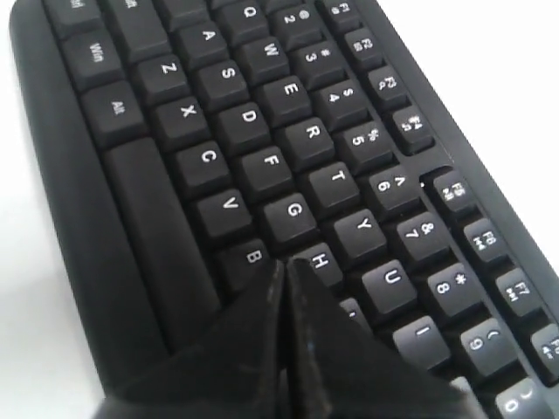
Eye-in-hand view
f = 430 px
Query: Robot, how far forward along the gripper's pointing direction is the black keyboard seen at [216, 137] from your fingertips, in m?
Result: 0.046 m
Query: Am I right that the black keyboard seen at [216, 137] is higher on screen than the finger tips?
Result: yes
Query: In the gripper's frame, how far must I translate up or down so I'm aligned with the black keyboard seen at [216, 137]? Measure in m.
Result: up: 0.039 m
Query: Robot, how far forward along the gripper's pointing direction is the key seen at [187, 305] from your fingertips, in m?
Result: 0.006 m
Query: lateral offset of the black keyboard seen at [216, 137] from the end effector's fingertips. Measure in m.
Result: left: 0.023 m
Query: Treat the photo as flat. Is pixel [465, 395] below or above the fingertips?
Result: below
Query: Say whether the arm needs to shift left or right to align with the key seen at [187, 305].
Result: left
